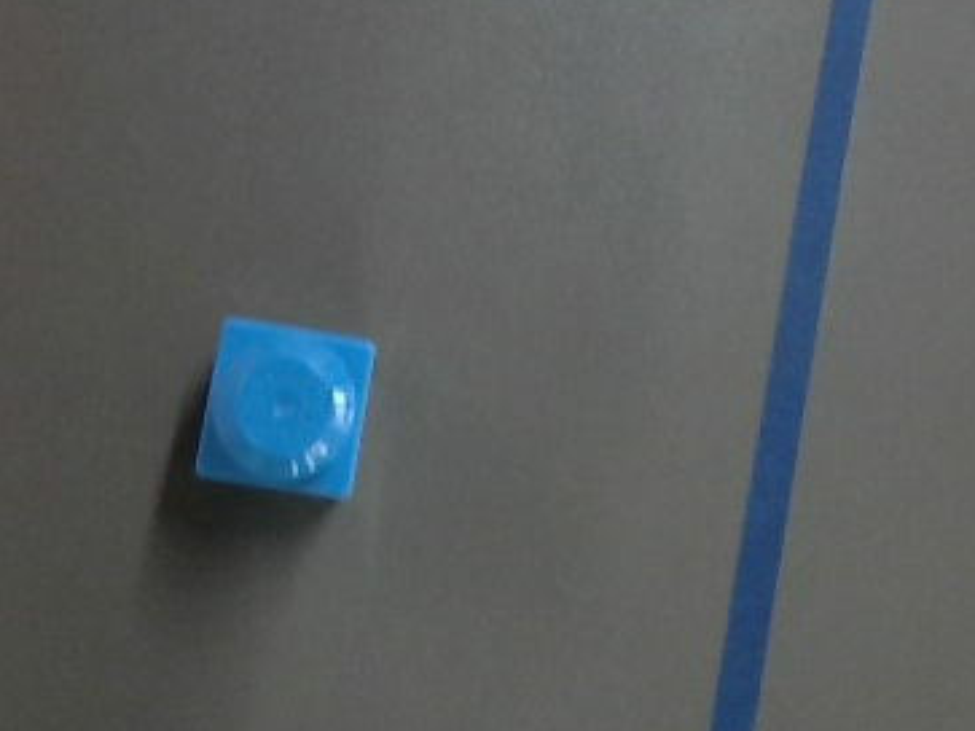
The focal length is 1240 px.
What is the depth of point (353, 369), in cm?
24.6
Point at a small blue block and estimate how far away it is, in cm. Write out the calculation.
Position in the image: (286, 399)
Opposite edges: (272, 490), (299, 328)
Size in the image = sqrt((299 - 272)^2 + (490 - 328)^2) = 164 px
Physical size ≈ 3.2 cm
Distance = focal length * physical size / size in the image = 1240 * 3.2 / 164 = 24.2 cm
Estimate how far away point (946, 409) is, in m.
0.298
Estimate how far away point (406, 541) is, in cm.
28.0
